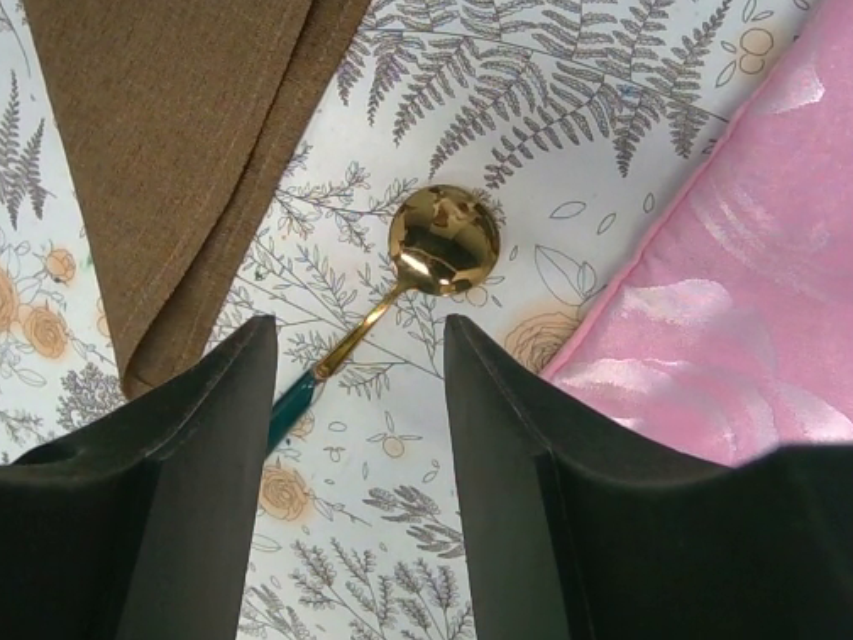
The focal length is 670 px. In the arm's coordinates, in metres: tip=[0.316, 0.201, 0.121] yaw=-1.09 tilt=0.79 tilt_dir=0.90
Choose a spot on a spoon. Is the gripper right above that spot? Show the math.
Spoon: at (444, 236)
Going straight down, the gripper lands at: (450, 265)
Error right in the picture ≈ -0.003 m
Error up in the picture ≈ 0.010 m
Picture right, in the arm's axes = (cos(yaw), sin(yaw)) = (cos(-1.09), sin(-1.09)) = (0.462, -0.887)
Picture up, in the arm's axes = (-sin(yaw), cos(yaw)) = (0.887, 0.462)
Move = error right × picture right + error up × picture up = -0.003 × (0.462, -0.887) + 0.010 × (0.887, 0.462) = (0.007, 0.007) m
Goal = tip + move = (0.316, 0.201) + (0.007, 0.007) = (0.323, 0.208) m
Distance to move = √(0.007² + 0.007²) = 0.010 m
Lined up (within 0.02 m)? 0.010 < 0.02, so yes
